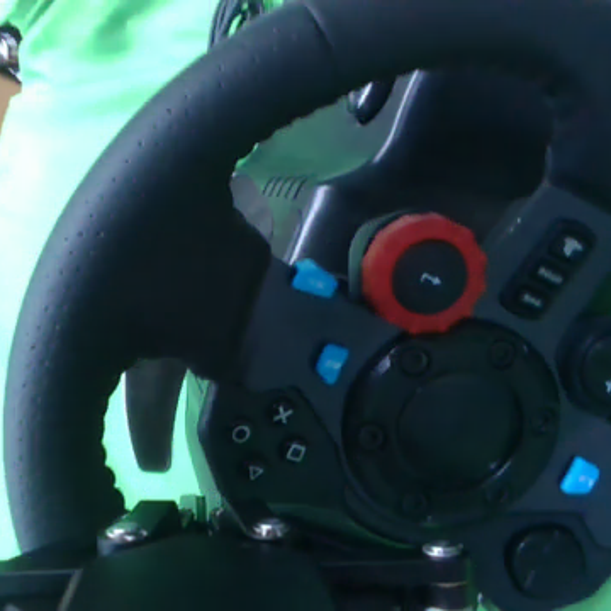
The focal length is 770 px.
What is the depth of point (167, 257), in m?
0.200
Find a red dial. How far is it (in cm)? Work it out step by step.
Pixel: (426, 262)
Opposite edges: (369, 246), (477, 300)
Apparent span = √((477 − 369)² + (300 − 246)²) = 121 px
Real span ≈ 3.6 cm
Distance = focal length × real span ÷ apparent span = 770 × 3.6 ÷ 121 = 22.9 cm
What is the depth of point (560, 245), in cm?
23.0
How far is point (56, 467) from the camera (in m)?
0.208
